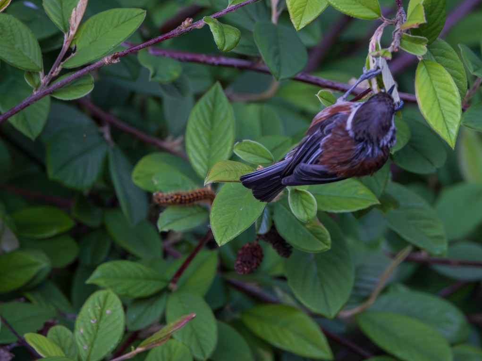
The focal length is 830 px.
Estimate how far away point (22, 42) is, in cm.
48.3
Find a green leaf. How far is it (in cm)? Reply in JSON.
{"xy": [210, 131], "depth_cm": 54.1}
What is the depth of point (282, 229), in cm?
49.5
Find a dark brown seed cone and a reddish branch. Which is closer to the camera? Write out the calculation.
Dark brown seed cone: pixel (277, 242), depth ≈ 51.1 cm
Reddish branch: pixel (453, 261), depth ≈ 68.6 cm
Depths: 51.1 < 68.6
Answer: dark brown seed cone
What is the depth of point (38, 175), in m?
0.665
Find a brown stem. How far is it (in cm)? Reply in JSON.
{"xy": [261, 68], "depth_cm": 58.6}
